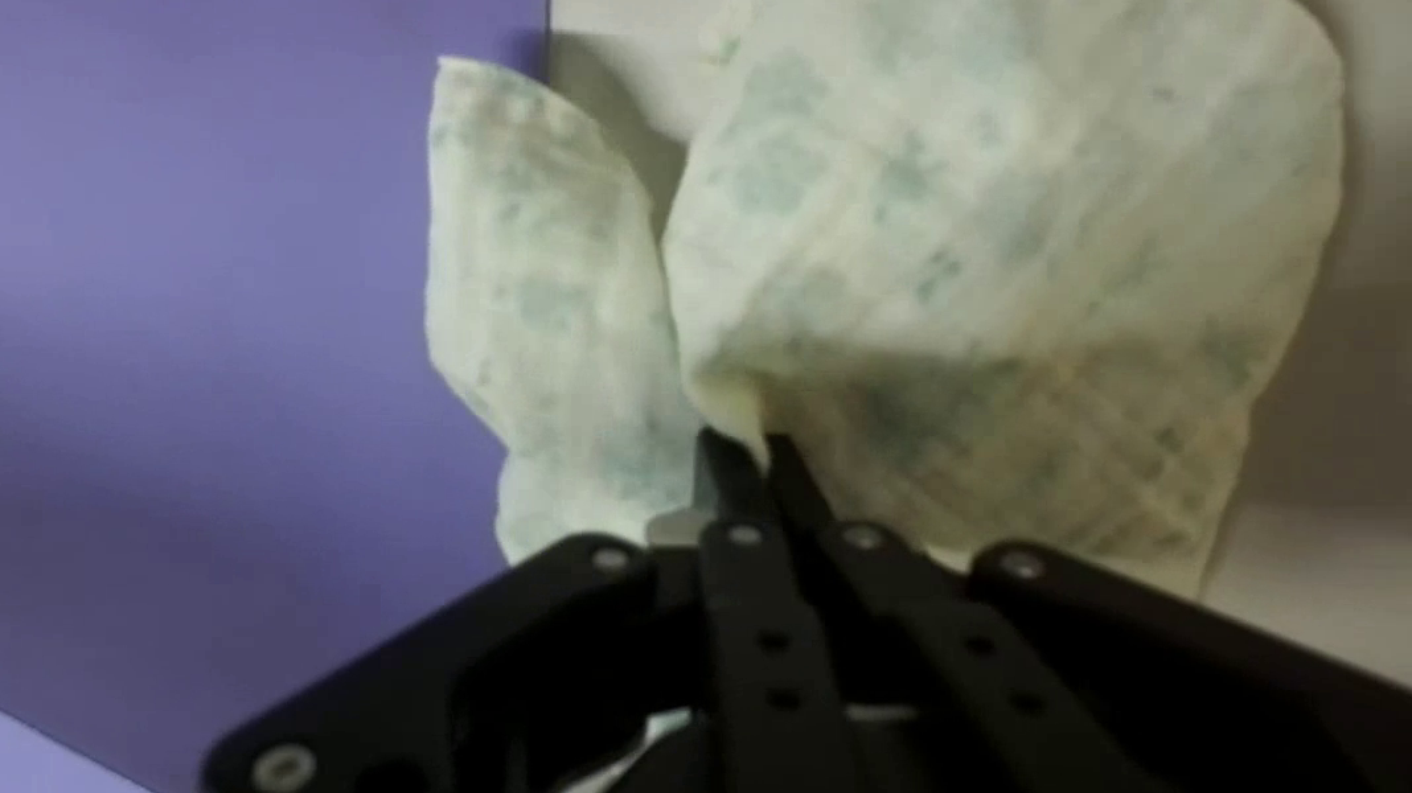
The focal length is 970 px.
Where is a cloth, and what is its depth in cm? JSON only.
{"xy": [968, 282], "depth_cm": 15.8}
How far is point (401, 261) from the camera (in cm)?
21.7
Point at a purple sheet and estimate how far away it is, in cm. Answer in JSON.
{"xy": [110, 457], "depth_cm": 24.7}
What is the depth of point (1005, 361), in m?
0.16
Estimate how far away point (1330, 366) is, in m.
0.18
